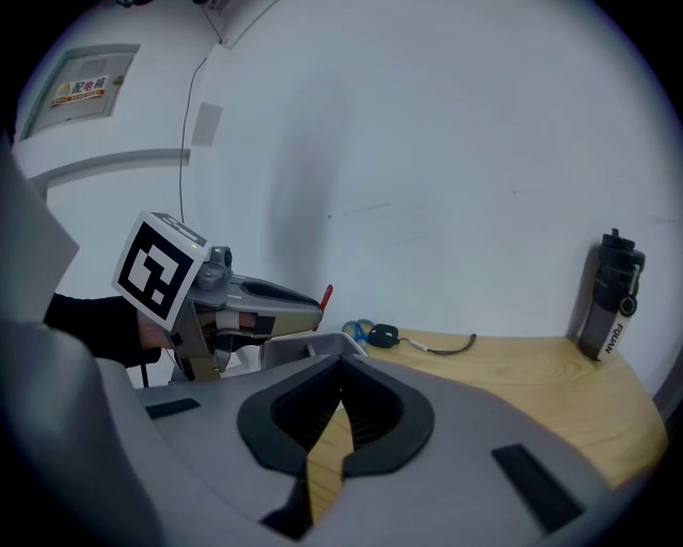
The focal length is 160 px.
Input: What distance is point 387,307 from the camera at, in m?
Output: 0.323 m.
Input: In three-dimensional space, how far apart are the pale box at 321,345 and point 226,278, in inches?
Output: 6.7 in.
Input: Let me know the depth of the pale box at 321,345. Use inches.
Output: 9.5 in.
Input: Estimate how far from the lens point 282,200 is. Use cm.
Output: 37.8 cm.
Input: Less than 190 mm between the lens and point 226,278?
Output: Yes.
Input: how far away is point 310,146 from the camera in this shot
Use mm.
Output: 295 mm.
